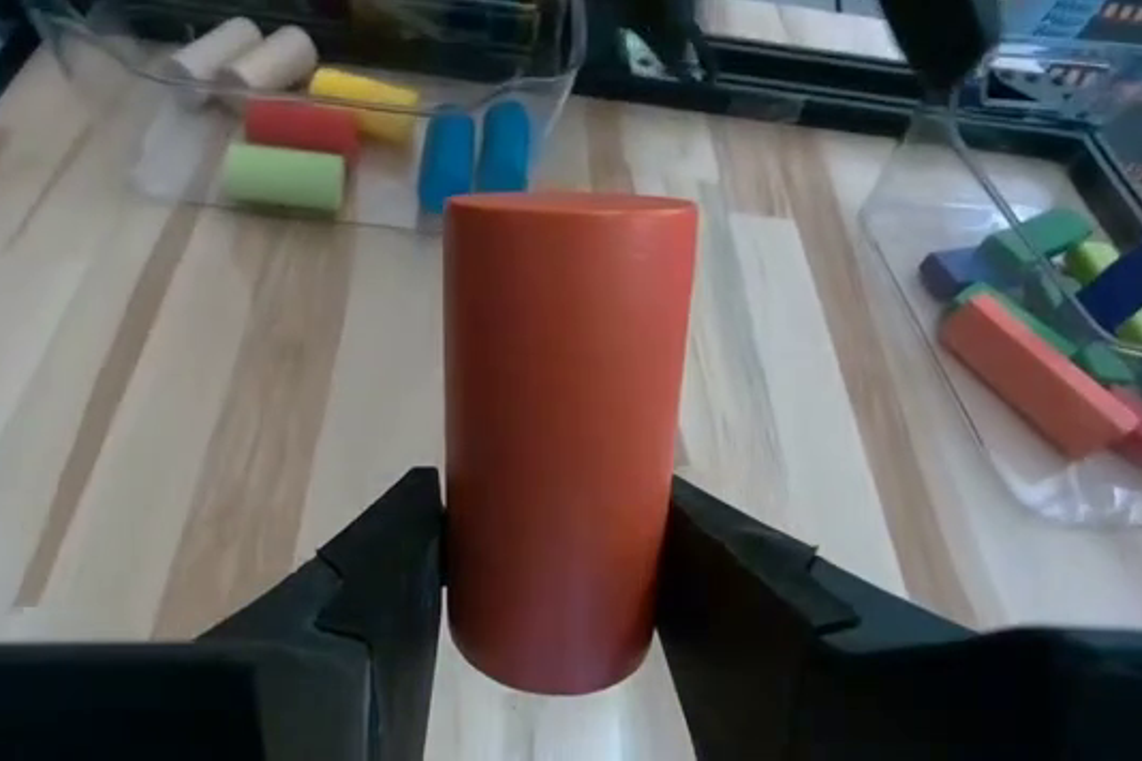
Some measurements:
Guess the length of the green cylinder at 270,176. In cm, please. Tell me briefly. 6.4cm.
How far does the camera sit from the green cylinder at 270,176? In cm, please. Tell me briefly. 36.6cm or so.
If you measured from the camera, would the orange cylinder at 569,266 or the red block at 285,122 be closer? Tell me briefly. The orange cylinder is closer.
